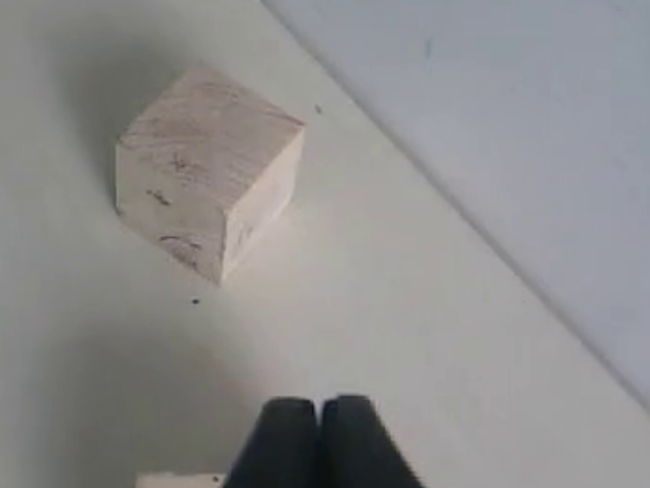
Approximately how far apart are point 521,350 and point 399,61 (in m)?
0.096

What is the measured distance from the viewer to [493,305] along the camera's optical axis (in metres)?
0.282

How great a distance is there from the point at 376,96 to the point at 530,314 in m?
0.088

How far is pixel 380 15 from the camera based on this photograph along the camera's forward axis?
286 mm

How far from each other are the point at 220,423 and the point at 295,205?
7.6cm

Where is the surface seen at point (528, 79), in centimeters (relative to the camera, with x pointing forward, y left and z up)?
(24.6, -5.4, 4.4)

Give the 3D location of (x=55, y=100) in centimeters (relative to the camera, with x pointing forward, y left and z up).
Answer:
(30.2, 8.9, 4.7)

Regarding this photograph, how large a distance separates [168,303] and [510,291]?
0.339 ft

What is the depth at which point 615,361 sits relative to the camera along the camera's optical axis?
0.896 feet

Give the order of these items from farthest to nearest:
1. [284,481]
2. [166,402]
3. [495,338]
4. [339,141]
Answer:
1. [339,141]
2. [495,338]
3. [166,402]
4. [284,481]

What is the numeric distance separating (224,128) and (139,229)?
4.4 cm

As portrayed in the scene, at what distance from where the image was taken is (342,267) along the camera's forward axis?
0.282 m

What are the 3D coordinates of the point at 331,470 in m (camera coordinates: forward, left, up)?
(0.097, -0.001, -0.023)

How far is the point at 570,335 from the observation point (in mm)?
280

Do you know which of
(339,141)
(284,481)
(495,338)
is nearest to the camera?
(284,481)

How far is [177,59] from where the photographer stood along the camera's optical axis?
31.9 centimetres

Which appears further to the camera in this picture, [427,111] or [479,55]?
[427,111]

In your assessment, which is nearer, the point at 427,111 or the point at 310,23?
the point at 427,111

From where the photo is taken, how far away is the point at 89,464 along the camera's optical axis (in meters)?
0.239

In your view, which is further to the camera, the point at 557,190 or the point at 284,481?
the point at 557,190

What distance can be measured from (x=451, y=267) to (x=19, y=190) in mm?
135

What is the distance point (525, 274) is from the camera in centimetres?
28.7

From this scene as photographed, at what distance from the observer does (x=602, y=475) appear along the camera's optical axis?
0.257 m
